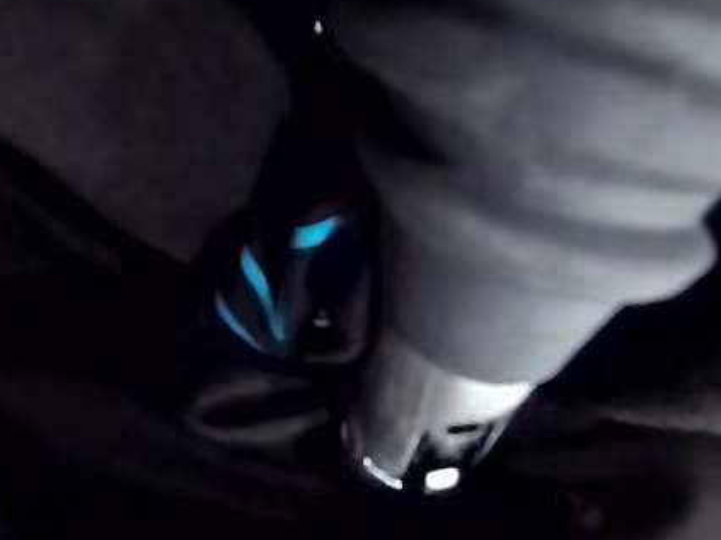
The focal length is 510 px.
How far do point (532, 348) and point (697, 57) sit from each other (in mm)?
44

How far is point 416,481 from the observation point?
104mm

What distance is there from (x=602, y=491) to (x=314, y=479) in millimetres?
57

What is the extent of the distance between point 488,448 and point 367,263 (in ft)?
0.138

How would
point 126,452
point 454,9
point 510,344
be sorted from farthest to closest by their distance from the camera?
1. point 126,452
2. point 510,344
3. point 454,9

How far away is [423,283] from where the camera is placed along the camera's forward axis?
7.6 centimetres

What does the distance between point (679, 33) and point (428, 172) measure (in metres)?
0.029

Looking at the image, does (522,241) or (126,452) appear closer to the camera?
(522,241)

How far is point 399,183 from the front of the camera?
6.7 centimetres

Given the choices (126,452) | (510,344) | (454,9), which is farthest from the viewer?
(126,452)

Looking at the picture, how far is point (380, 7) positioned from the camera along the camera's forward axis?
5.8cm

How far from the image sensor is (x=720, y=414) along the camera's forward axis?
0.096 meters

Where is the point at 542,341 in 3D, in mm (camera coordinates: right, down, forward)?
(28, 11, 79)

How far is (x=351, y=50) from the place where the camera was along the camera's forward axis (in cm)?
6.2

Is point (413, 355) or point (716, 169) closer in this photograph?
point (716, 169)

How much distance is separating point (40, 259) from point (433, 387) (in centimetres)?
9.7

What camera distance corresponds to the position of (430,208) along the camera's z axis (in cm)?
6.7

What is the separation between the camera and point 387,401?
94 millimetres

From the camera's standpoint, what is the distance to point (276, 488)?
106 millimetres

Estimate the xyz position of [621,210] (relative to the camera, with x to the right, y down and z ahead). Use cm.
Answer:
(3.2, -0.7, 6.4)

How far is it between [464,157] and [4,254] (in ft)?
0.371

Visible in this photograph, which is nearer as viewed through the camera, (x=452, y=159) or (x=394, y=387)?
(x=452, y=159)

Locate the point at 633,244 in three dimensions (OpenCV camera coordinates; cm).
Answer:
(3.5, -0.3, 6.6)
